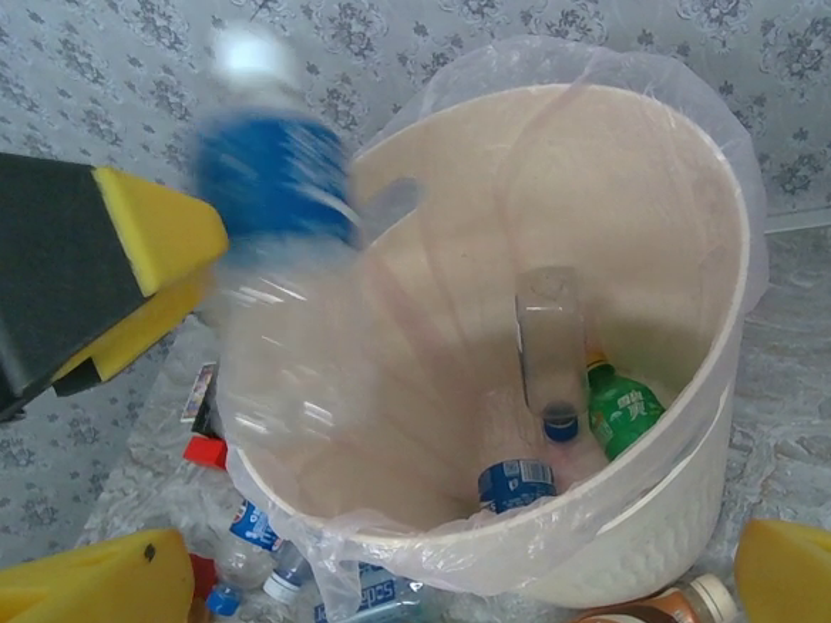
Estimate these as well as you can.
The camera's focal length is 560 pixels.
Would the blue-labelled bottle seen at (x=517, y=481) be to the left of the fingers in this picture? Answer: no
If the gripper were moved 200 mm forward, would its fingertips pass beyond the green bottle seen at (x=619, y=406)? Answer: no
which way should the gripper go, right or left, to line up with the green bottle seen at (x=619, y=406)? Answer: right
